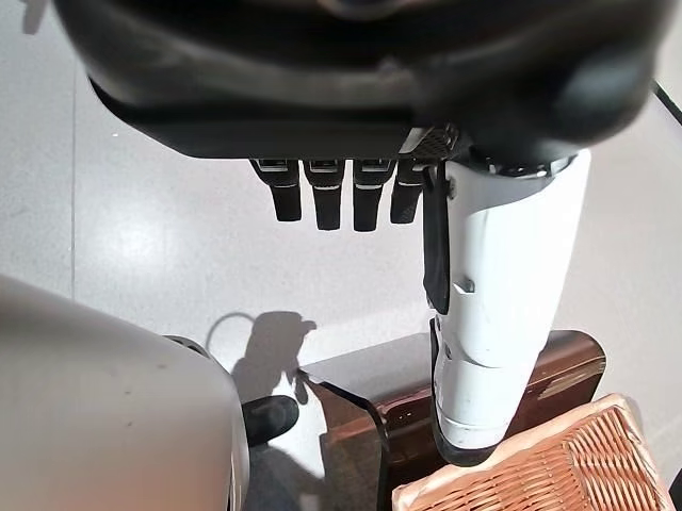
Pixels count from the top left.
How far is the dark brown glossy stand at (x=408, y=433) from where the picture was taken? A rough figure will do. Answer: Depth: 28 cm.
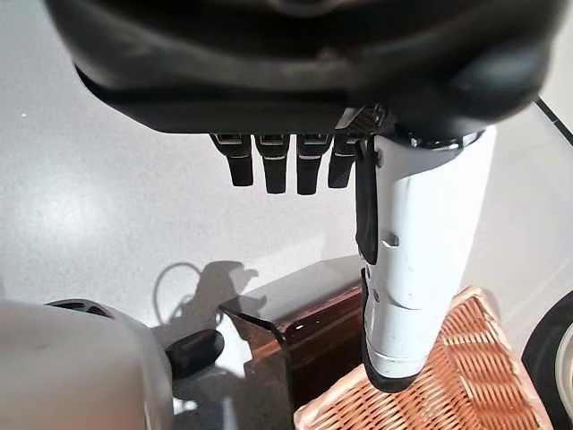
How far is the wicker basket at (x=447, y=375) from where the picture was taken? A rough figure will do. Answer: Depth: 34 cm.
